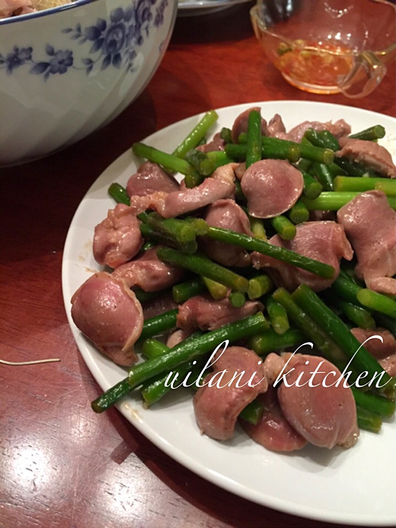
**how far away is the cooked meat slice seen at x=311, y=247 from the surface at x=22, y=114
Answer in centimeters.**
18.2 cm

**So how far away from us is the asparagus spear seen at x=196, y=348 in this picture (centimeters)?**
38.9 cm

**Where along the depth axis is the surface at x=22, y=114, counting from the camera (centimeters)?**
43.5 cm

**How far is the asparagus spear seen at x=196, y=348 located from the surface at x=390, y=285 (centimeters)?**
11.1 cm

